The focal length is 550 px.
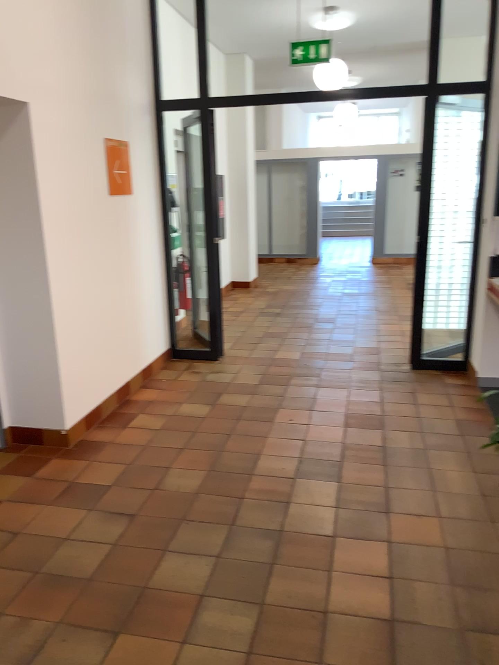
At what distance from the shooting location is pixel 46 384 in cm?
354

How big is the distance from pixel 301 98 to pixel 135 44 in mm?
1424

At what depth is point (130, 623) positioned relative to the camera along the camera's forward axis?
2111 millimetres

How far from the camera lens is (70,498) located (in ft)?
9.75

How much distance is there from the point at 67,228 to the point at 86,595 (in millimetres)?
2179

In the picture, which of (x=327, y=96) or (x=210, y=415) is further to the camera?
(x=327, y=96)

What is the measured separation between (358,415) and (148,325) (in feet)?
6.66

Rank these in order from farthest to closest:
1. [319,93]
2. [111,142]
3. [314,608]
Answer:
[319,93] → [111,142] → [314,608]

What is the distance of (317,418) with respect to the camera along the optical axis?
155 inches

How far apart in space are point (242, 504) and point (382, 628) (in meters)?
1.01

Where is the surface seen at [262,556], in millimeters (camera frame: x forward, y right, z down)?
(2486, 63, 1040)

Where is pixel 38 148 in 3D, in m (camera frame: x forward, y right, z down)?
(3.19, -1.21, -1.02)

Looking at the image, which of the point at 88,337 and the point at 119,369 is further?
the point at 119,369

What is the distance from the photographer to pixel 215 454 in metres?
3.43

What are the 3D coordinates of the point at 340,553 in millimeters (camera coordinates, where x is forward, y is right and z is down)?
(2482, 414, 1027)

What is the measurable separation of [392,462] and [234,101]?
329 centimetres

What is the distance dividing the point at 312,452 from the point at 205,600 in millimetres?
1365

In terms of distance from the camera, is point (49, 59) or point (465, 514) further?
point (49, 59)

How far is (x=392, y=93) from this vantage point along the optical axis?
14.6 ft

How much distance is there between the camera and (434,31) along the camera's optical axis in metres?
4.27

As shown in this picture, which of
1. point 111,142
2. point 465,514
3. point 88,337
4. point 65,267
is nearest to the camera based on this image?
point 465,514

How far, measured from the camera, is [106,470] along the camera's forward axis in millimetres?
3264

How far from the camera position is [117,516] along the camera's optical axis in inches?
110
